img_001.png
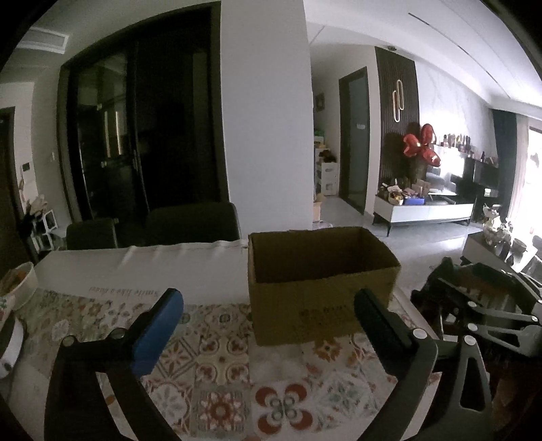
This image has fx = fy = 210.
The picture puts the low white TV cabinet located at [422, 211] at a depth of 2.02 m.
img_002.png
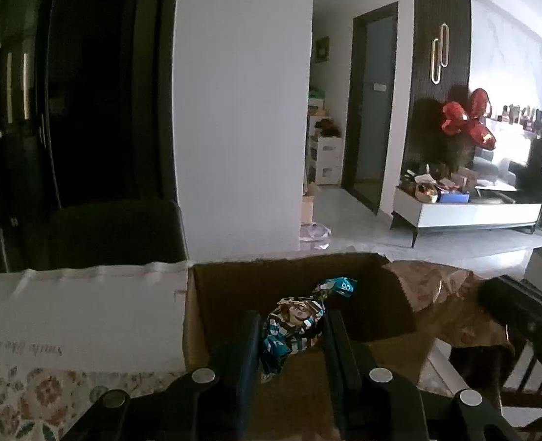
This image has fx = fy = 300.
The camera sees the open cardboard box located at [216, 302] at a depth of 0.35 m.
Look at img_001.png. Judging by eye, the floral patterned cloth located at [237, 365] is 0.29 m from the camera.
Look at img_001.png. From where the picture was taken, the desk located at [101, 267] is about 0.54 m away.
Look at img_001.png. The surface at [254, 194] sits 1.42 m from the camera.
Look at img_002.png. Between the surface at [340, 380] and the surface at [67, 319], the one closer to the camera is the surface at [340, 380].
